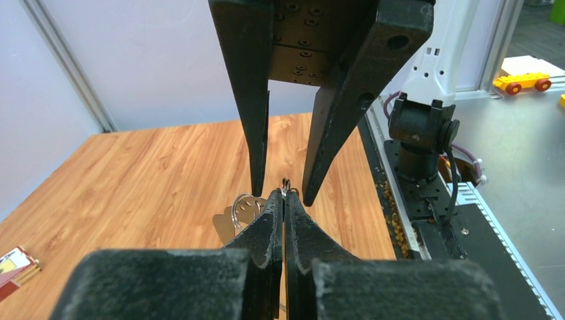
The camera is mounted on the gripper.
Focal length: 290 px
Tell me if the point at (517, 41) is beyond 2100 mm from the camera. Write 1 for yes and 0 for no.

1

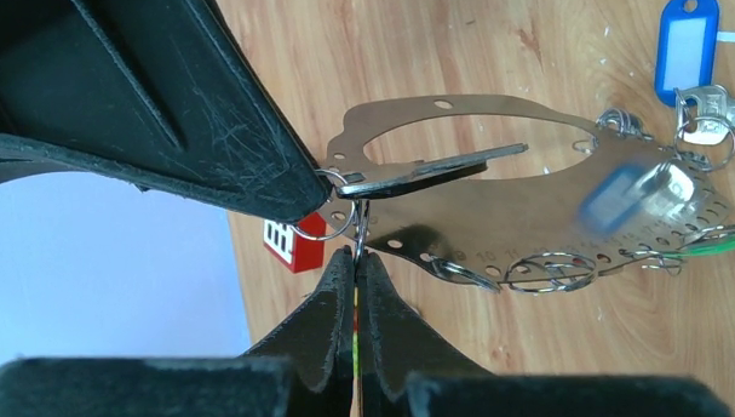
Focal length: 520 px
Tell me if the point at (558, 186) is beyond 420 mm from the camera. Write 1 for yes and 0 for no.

0

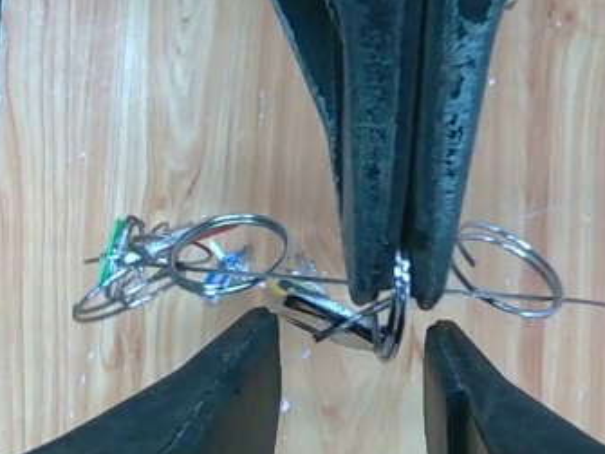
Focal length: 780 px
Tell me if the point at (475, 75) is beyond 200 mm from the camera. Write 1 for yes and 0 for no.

0

